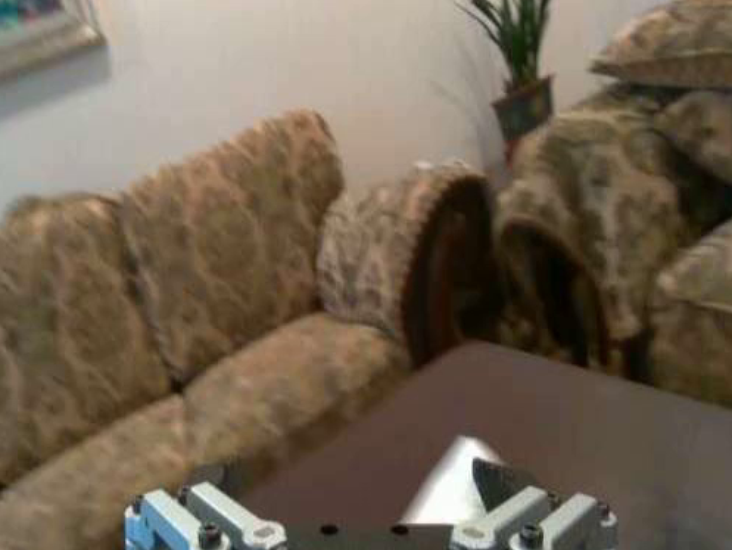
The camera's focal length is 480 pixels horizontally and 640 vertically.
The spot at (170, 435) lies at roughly 3.7 ft from the camera.
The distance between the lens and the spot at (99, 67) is 5.6 ft.
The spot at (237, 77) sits 6.2 ft from the camera.
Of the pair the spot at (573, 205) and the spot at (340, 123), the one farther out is the spot at (340, 123).
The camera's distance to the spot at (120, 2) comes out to 5.6 ft.
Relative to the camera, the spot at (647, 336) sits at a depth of 3.0 ft.
